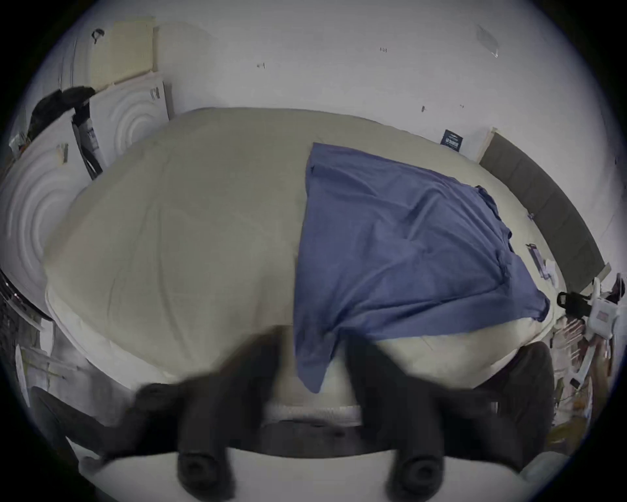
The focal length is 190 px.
Question: Now determine: the point at column 240, row 203 or the point at column 240, row 265, which is farther from the camera?
Answer: The point at column 240, row 203

Question: Along the viewing direction, how far away is the point at column 247, row 168? Roughly is fine.
Answer: Approximately 13 inches

Question: how far apart the point at column 283, row 325 and the point at column 185, row 307
Roughly is fine.
Answer: Approximately 5 inches

Question: distance from camera to the point at column 324, row 169? Roughly is fine.
Answer: Approximately 14 inches

Question: How far does the camera sit from the point at column 283, row 325? Roughly is fine.
Answer: Approximately 7 inches

Question: From where this photo was taken, how far away is the point at column 330, row 242? Roughly is fine.
Answer: Approximately 10 inches

Question: Give an estimate of the distance between the point at column 247, row 168 and the point at column 324, row 169. Roughly is fine.
Answer: Approximately 6 inches

